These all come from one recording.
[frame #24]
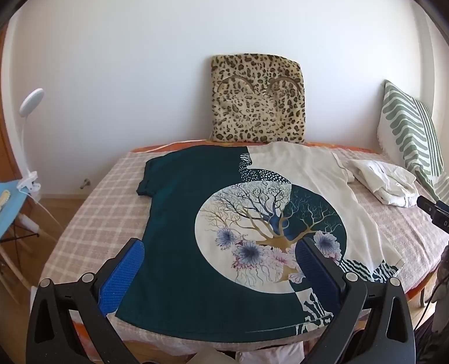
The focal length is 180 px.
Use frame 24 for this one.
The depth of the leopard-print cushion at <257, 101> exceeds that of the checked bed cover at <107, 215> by 281 mm.
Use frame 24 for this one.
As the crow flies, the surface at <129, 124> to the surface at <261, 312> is 847 mm.
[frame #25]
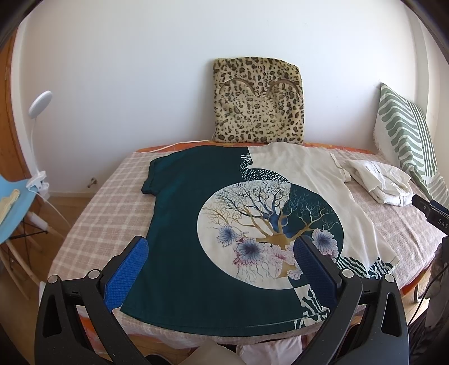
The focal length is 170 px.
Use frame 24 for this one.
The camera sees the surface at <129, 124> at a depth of 719 mm.
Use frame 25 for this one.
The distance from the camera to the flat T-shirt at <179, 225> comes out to 309 mm.
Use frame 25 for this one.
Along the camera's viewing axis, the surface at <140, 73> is 583 mm out.
